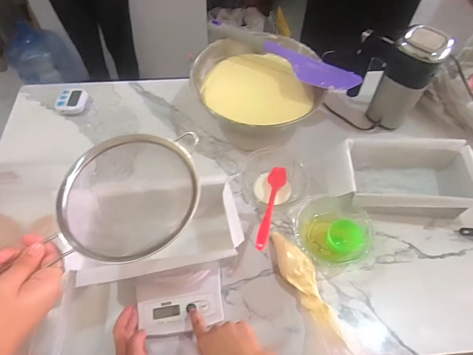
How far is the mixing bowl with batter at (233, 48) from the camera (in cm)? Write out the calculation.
Endpoints: (195, 91), (325, 91)
True size ≈ 26.9 cm
Apparent size = 325 - 195 = 130 px
Focal length ≈ 340 px
Distance from the camera = focal length × true size / apparent size = 340 × 26.9 / 130 = 70.4 cm
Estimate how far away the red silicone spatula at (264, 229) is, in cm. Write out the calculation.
Endpoints: (281, 167), (256, 249)
True size ≈ 13.9 cm
Apparent size = √((281 - 256)² + (249 - 167)²) = 86 px
Distance from the camera = focal length × true size / apparent size = 340 × 13.9 / 86 = 55.0 cm
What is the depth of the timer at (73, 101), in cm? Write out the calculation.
Endpoints: (55, 101), (87, 101)
True size ≈ 6.7 cm
Apparent size = 87 - 55 = 32 px
Distance from the camera = focal length × true size / apparent size = 340 × 6.7 / 32 = 71.2 cm
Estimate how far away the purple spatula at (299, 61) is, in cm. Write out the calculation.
Endpoints: (207, 25), (356, 85)
True size ≈ 32.6 cm
Apparent size = √((356 - 207)² + (85 - 25)²) = 161 px
Distance from the camera = focal length × true size / apparent size = 340 × 32.6 / 161 = 68.8 cm
